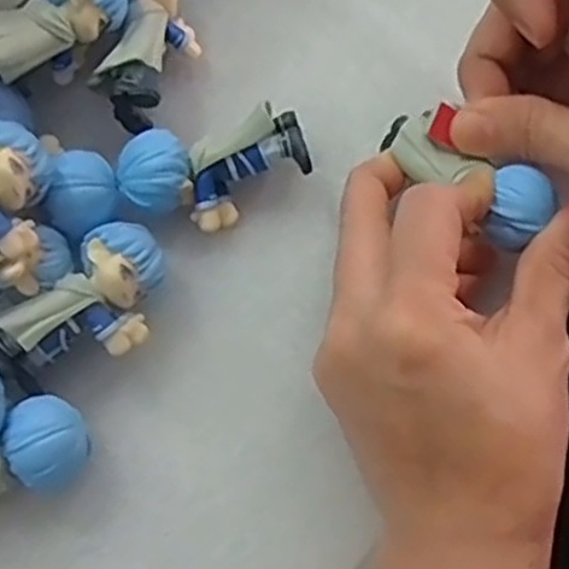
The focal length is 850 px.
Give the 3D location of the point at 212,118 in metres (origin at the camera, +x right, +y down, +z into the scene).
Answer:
(-0.026, -0.059, 0.304)

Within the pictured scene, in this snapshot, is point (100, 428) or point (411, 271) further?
point (100, 428)

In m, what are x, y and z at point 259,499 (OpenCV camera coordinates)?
(-0.008, 0.070, 0.273)

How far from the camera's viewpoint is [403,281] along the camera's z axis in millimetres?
223

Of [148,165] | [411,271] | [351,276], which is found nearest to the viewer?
[411,271]

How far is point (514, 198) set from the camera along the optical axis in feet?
0.844

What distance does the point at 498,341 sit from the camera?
235 mm

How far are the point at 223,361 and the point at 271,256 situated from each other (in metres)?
0.040

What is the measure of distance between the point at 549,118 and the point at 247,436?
137 millimetres

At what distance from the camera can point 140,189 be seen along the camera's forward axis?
27.6 centimetres

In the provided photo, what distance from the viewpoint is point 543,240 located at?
257 mm

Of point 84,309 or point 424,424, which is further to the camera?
point 84,309

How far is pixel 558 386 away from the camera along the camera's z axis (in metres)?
0.241

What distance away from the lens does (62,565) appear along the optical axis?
264mm

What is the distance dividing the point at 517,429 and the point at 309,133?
13.0 cm

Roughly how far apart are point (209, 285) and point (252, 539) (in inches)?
3.35

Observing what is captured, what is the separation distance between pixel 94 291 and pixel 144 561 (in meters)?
0.086

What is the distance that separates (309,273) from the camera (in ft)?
0.957

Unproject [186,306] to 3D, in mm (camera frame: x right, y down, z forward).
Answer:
(-33, 8, 289)

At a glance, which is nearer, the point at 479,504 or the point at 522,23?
the point at 479,504

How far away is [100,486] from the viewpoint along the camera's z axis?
0.271 metres

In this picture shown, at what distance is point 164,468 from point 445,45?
18.0 cm

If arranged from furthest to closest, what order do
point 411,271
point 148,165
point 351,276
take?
point 148,165 → point 351,276 → point 411,271
